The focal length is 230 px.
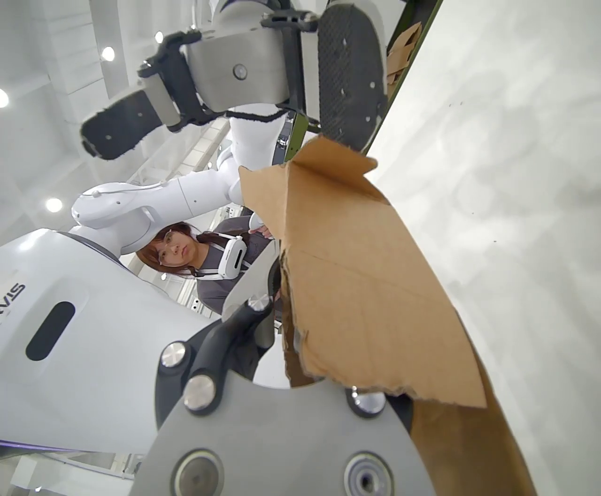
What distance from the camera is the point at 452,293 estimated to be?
246 millimetres

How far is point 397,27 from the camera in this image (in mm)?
802

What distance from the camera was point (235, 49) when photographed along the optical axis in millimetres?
119

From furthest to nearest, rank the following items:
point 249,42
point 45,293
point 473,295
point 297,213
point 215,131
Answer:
1. point 215,131
2. point 45,293
3. point 473,295
4. point 249,42
5. point 297,213

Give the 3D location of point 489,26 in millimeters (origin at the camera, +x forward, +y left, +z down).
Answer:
(242, -249, -264)

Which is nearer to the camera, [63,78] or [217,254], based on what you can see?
[217,254]

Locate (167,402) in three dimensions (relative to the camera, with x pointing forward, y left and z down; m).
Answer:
(0.058, 0.034, 0.045)

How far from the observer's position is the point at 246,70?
0.417 ft

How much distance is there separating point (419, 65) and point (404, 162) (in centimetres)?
18.9

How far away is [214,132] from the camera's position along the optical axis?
20.143 feet

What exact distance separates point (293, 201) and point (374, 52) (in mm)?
61

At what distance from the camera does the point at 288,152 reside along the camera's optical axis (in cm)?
97.2

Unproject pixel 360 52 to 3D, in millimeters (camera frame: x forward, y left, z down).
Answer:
(78, -25, -67)

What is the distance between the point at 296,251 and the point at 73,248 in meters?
0.40

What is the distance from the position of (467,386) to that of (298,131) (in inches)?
39.68

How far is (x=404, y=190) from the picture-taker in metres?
0.38

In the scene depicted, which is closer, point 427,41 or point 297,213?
point 297,213

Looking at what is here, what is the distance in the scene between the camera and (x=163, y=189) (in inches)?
17.85

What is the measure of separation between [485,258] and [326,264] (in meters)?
0.23

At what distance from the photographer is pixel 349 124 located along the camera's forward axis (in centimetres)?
10.1

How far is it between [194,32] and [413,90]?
430mm

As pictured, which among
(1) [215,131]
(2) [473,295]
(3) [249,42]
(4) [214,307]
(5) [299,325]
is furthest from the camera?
(1) [215,131]

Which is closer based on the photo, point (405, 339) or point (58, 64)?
point (405, 339)
